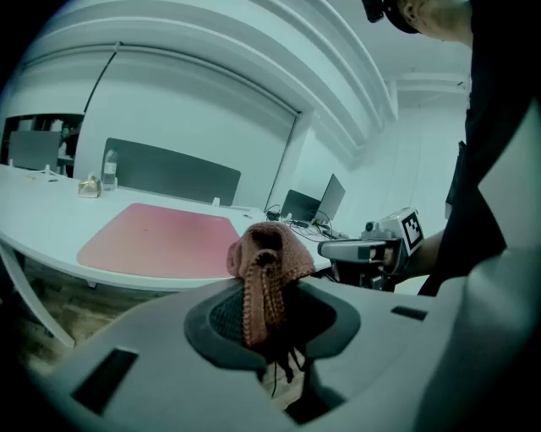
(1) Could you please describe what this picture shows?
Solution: A fisheye view of a white-walled office shows a gripper in the foreground by a brown knitted item, with a white table holding a pink mat and a few small items, and a person in dark clothing holding a device on the right.
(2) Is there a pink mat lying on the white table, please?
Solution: Yes, a pink mat is lying on the white table.
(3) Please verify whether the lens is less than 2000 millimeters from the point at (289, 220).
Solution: yes
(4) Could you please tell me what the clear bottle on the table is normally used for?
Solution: It is normally used for holding a liquid, such as drinking water.
